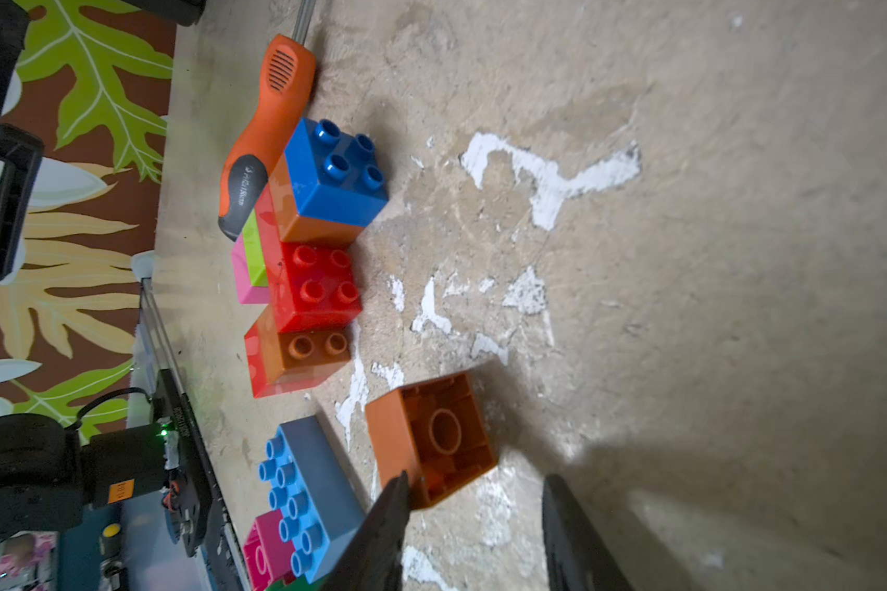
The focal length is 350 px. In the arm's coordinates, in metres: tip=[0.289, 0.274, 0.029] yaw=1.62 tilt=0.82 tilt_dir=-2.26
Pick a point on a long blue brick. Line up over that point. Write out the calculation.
Long blue brick: at (305, 494)
Where the gripper would land: (517, 469)
Gap right in the picture: about -0.106 m
Gap up in the picture: about -0.033 m
Picture right, in the arm's axes = (cos(yaw), sin(yaw)) = (cos(1.62), sin(1.62)) = (-0.049, 0.999)
Picture up, in the arm's axes = (-sin(yaw), cos(yaw)) = (-0.999, -0.049)
Move = gap right * picture right + gap up * picture up = -0.106 * (-0.049, 0.999) + (-0.033) * (-0.999, -0.049) = (0.038, -0.104) m
New position = tip + move = (0.289, 0.274) + (0.038, -0.104) = (0.327, 0.170) m
Distance to move = sqrt(0.038^2 + (-0.104)^2) = 0.111 m
Lined up before the move (within 0.02 m)? 0.111 >= 0.02, so no
